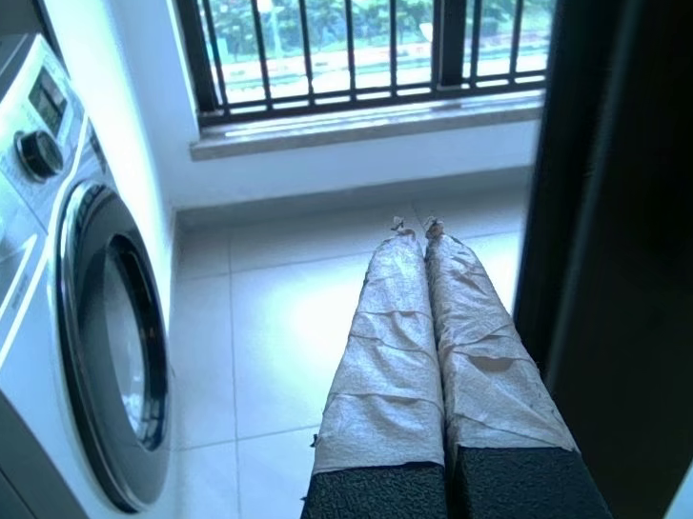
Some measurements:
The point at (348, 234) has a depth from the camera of 1.94 m.
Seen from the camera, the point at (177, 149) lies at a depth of 1.91 m.
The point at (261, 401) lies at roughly 1.48 m from the camera.
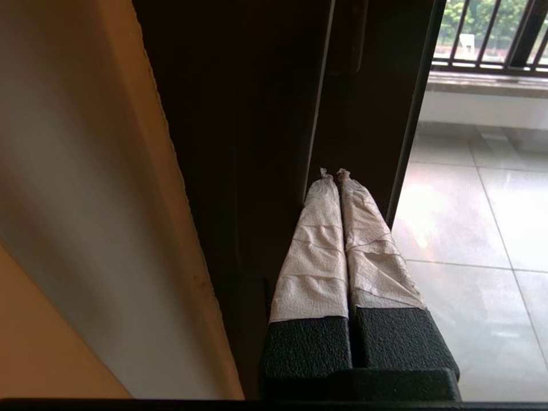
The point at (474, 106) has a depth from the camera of 1.76 m.
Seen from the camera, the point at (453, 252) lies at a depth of 1.34 m.
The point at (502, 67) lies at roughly 1.83 m from the camera.
